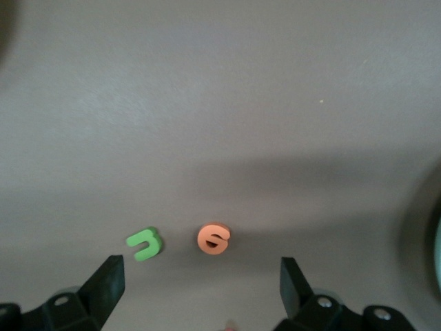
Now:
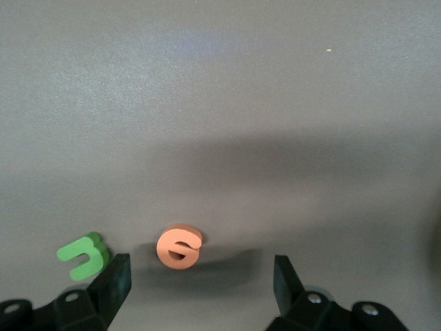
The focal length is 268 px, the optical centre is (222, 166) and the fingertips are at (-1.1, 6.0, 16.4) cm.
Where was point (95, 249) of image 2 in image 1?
[153, 238]
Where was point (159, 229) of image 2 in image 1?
[199, 225]
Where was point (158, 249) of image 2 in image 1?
[199, 239]
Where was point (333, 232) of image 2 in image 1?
[327, 230]
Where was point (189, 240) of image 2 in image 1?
[221, 233]
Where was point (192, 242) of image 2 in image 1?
[223, 235]
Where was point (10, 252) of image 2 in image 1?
[92, 239]
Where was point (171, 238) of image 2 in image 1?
[208, 232]
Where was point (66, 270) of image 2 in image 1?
[132, 253]
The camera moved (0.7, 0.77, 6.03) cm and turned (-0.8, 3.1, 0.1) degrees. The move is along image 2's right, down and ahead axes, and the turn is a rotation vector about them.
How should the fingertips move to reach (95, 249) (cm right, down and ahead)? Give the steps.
In image 1: (153, 238)
Lens distortion: small
Corrected for the turn = (153, 238) rotated by (0.8, -3.1, -0.1) degrees = (138, 235)
Parallax in x = 138 - 95 = 43 px
Pixels from centre = 138 - 222 = -84 px
Depth = (focal length * move right - pixels from centre * move ahead) / parallax = (268 * 0.7 - (-84) * 6.03) / 43 = (187.6 - (-506.52)) / 43 = 694.12 / 43 = 16.1 cm
Right of the camera = (x - centre x) * depth / focal length = (95 - 222) * 16.1 / 268 = -7.6 cm
Down from the camera = (y - centre y) * depth / focal length = (249 - 166) * 16.1 / 268 = 5.0 cm
From the fingertips = (right, down, depth) - fingertips = (-7.6, 5.0, 16.1) - (-1.1, 6.0, 16.4) = (-6.5, -1.0, -0.3) cm
Between the fingers? no
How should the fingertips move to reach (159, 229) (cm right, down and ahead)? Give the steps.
In image 1: (199, 225)
Lens distortion: small
Corrected for the turn = (199, 225) rotated by (0.8, -3.1, -0.1) degrees = (185, 221)
Parallax in x = 185 - 159 = 26 px
Pixels from centre = 185 - 222 = -37 px
Depth = (focal length * move right - pixels from centre * move ahead) / parallax = (268 * 0.7 - (-37) * 6.03) / 26 = (187.6 - (-223.11)) / 26 = 410.71 / 26 = 15.8 cm
Right of the camera = (x - centre x) * depth / focal length = (159 - 222) * 15.8 / 268 = -3.7 cm
Down from the camera = (y - centre y) * depth / focal length = (229 - 166) * 15.8 / 268 = 3.7 cm
From the fingertips = (right, down, depth) - fingertips = (-3.7, 3.7, 15.8) - (-1.1, 6.0, 16.4) = (-2.6, -2.3, -0.6) cm
Between the fingers? no
